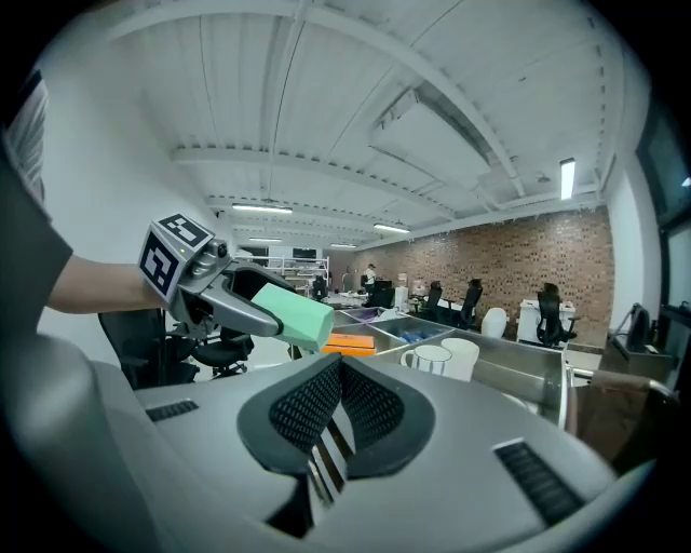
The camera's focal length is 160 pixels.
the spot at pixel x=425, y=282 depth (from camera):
421.7 cm
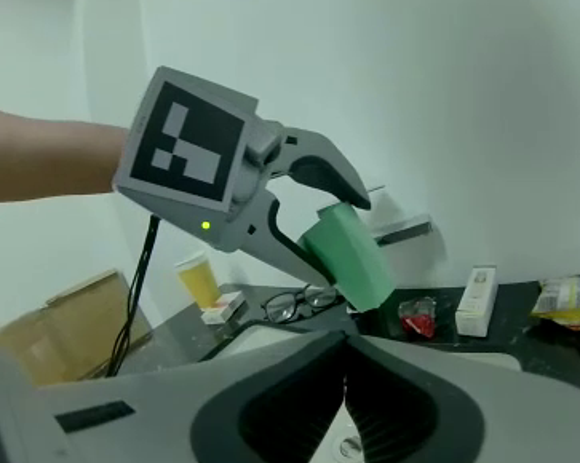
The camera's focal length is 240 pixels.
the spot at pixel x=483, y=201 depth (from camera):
23.9 cm
